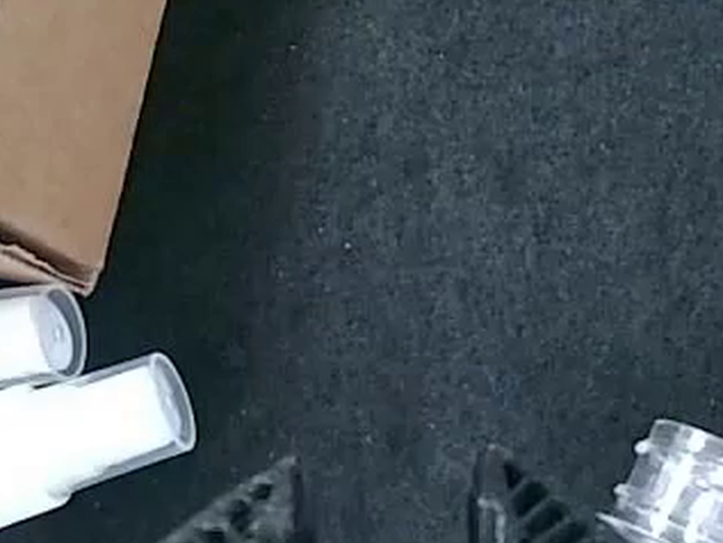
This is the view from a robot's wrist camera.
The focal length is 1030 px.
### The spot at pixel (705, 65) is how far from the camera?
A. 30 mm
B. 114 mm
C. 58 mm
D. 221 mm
D. 221 mm

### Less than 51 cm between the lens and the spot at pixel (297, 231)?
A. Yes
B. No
A. Yes

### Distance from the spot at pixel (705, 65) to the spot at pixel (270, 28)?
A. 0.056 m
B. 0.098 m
B. 0.098 m

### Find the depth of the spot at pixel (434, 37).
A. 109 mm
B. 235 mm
B. 235 mm

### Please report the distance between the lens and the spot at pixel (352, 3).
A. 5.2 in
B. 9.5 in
B. 9.5 in

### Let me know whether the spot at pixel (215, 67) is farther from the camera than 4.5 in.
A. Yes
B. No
A. Yes

